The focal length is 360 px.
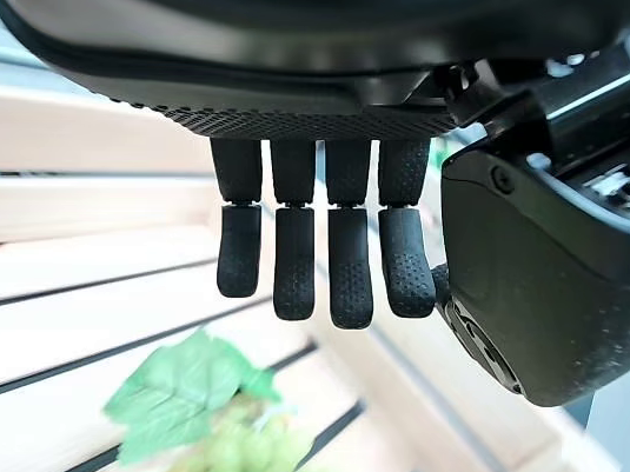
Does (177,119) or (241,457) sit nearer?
(177,119)

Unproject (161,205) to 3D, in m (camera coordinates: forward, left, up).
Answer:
(0.357, 0.152, 0.031)

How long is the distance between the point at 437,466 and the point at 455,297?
0.880 feet

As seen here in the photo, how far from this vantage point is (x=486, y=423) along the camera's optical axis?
27.0 cm

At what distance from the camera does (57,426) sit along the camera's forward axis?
215 millimetres

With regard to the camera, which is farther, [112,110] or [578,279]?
[112,110]

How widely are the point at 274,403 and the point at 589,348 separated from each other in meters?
0.237

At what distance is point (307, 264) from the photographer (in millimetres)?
144

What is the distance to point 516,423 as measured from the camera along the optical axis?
255mm

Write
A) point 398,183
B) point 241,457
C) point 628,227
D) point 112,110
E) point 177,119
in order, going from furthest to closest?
1. point 112,110
2. point 241,457
3. point 398,183
4. point 177,119
5. point 628,227

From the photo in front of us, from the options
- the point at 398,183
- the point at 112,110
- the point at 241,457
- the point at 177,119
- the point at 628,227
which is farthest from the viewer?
the point at 112,110

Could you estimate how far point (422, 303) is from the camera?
127 millimetres

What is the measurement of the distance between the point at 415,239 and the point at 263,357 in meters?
0.227

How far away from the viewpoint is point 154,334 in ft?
0.947

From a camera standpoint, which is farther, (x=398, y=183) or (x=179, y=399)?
(x=179, y=399)

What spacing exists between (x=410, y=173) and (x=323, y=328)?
270 mm

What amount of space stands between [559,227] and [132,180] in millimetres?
336

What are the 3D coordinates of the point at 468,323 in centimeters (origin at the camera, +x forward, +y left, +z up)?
(10.8, -4.7, -2.7)

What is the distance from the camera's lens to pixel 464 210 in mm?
82

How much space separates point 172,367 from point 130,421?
3.8 cm

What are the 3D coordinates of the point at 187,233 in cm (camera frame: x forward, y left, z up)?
(39.1, 13.8, 0.3)

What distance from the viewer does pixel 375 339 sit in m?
0.334

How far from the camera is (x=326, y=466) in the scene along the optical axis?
0.267m
